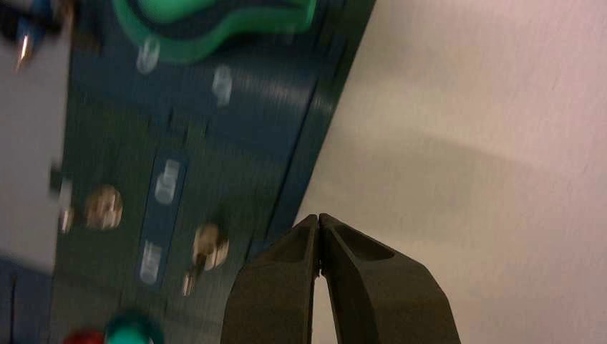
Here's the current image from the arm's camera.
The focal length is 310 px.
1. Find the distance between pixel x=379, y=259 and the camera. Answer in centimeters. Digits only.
8.8
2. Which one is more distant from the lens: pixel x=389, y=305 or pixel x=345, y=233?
pixel x=345, y=233
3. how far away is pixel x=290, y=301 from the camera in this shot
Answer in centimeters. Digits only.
7.1
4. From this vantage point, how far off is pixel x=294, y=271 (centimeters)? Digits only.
8.2
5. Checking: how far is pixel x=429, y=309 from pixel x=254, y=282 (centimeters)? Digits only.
4.2
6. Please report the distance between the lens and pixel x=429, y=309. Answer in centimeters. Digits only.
7.0
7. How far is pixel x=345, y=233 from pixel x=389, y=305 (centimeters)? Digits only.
4.2
